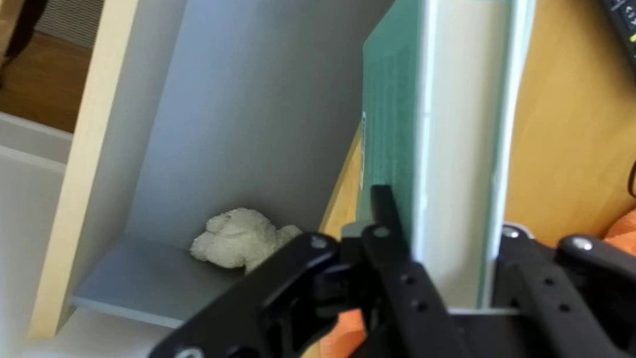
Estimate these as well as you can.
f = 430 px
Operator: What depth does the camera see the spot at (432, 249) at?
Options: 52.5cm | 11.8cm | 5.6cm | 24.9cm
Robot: 11.8cm
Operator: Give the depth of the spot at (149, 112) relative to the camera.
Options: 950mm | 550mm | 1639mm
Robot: 550mm
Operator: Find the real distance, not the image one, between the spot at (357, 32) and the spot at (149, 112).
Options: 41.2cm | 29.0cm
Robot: 29.0cm
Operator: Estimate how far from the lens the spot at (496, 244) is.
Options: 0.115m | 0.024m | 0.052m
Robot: 0.115m
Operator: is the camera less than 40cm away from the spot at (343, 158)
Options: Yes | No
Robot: No
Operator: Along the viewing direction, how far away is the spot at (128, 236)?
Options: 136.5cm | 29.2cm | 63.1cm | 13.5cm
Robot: 63.1cm
